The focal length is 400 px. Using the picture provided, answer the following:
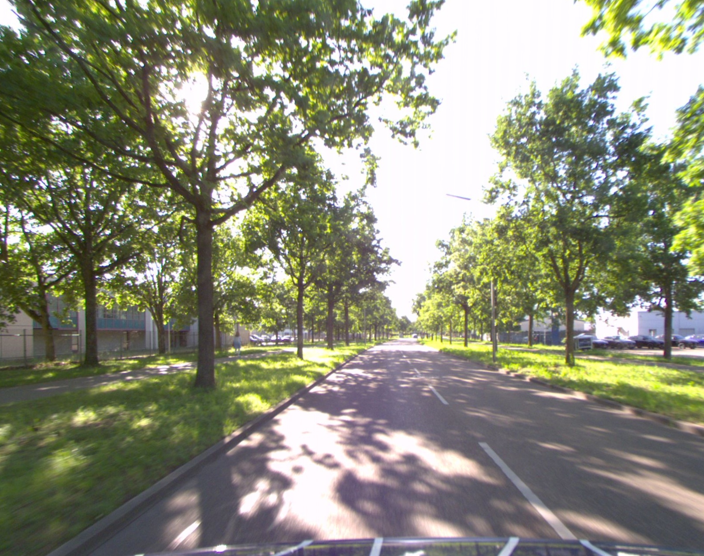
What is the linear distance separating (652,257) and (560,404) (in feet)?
45.8

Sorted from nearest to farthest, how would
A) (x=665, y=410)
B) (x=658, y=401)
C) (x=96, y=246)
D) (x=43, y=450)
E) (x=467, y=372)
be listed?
(x=43, y=450)
(x=665, y=410)
(x=658, y=401)
(x=467, y=372)
(x=96, y=246)

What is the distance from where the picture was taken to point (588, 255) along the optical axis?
13.9 meters

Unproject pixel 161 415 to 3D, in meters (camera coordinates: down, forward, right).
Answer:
(2.81, 8.07, -3.82)

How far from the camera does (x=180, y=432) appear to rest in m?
6.45

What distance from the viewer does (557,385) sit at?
35.5 ft

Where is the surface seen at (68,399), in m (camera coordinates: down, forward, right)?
(2.91, 9.64, -6.65)

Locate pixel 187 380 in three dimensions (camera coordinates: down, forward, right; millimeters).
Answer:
(3359, 13008, -5261)

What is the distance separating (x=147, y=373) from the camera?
53.4 feet

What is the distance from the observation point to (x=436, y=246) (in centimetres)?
4069

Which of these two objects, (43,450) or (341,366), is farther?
(341,366)

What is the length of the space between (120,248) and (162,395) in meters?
12.3

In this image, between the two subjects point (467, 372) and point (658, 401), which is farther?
point (467, 372)

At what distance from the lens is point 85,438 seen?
6.49 metres

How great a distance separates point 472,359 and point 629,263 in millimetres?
9967

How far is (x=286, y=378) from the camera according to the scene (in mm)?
13953

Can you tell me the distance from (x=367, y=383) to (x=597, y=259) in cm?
989

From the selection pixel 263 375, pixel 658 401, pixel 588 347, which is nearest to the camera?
pixel 658 401

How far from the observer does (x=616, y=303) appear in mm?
16841

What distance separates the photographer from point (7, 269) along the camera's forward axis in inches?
773

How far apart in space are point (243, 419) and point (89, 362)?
13582 mm

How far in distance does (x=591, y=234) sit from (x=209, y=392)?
1264 centimetres
